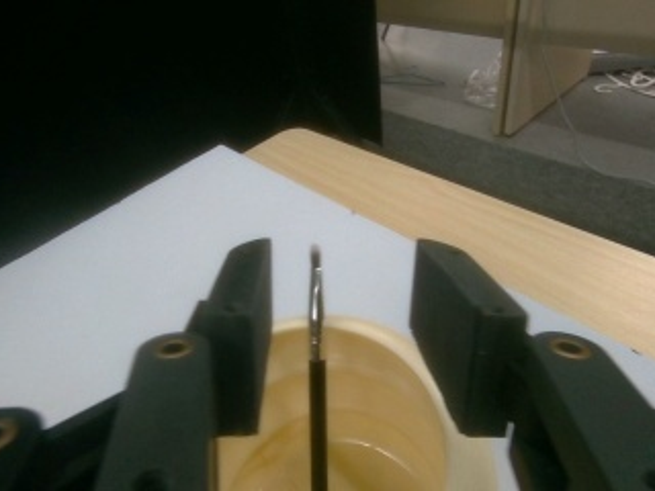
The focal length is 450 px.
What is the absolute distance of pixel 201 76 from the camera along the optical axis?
0.889 metres

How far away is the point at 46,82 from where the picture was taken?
66.5 centimetres

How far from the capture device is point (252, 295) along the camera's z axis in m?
0.079

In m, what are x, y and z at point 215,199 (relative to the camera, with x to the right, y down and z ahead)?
(-0.102, -0.042, 0.401)

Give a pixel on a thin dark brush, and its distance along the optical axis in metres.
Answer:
[316, 377], 0.151 metres

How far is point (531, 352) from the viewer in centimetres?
7.1

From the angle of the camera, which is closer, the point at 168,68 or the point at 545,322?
the point at 545,322

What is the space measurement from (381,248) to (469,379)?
0.246m

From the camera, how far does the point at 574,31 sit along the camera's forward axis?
138.7cm

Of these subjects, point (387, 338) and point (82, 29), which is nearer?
point (387, 338)

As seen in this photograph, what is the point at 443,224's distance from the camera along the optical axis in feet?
1.201

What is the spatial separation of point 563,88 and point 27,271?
6.692 ft

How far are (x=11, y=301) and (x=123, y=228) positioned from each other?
4.11 inches

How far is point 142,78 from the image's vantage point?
791mm

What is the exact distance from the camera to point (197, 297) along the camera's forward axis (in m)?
0.312

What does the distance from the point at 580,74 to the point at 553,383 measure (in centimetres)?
227.1

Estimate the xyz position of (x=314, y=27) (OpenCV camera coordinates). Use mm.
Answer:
(-34, -537, 1092)

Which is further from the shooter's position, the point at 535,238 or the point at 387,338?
the point at 535,238
